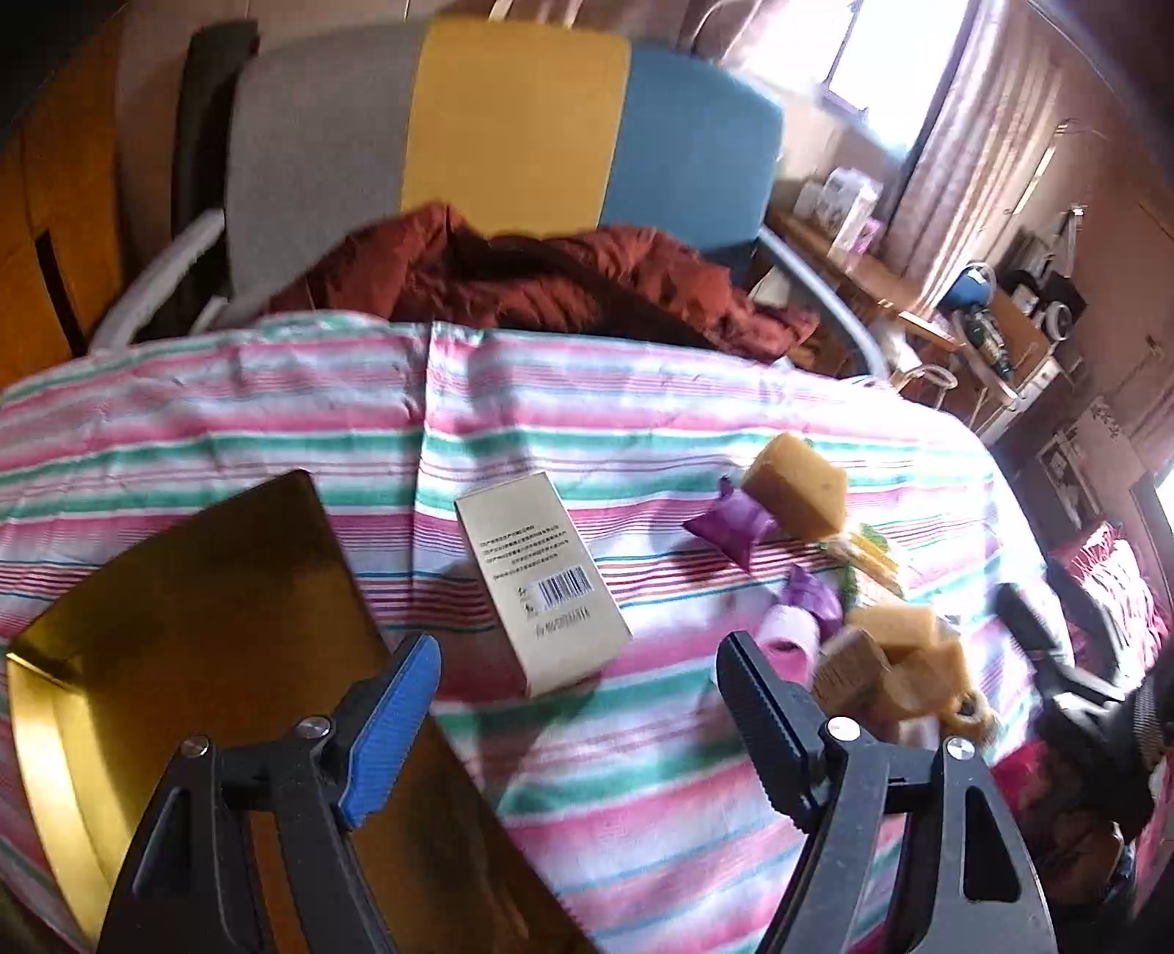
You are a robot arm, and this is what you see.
[request] Let's figure out how wide the beige barcode box at pixel 543,580 is.
[reply] 2.0 inches.
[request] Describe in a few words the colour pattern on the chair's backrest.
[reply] vertical grey, yellow and blue panels
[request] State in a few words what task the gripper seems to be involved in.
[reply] picking up or sorting tabletop items
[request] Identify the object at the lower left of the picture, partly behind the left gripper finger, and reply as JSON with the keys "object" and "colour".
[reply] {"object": "open box or tray", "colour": "gold"}
